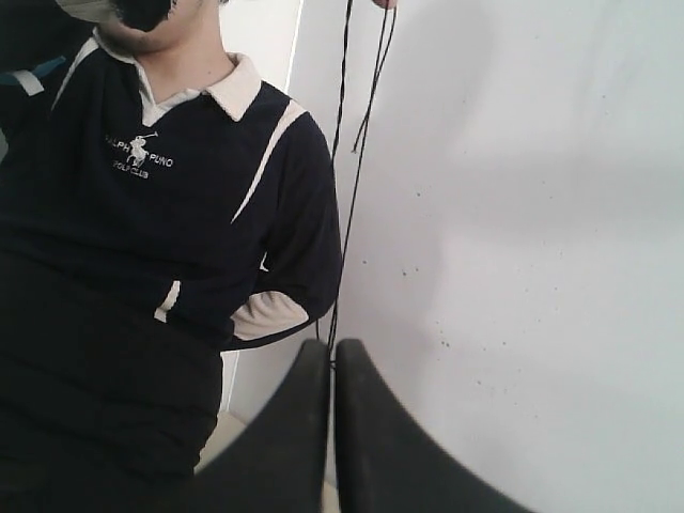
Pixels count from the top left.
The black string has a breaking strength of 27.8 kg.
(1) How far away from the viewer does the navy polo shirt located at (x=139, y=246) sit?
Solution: It's roughly 64.9 cm from the lens.
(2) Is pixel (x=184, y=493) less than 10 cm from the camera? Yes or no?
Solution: Yes.
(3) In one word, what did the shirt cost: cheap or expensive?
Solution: Unknown
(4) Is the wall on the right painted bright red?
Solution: No, it's whitish.
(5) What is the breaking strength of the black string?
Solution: The black string has a breaking strength of 27.8 kg.
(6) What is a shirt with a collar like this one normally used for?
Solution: It is normally worn on the upper body as casual or sporty clothing.
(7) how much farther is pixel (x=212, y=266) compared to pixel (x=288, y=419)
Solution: It's 62.6 cm deeper.
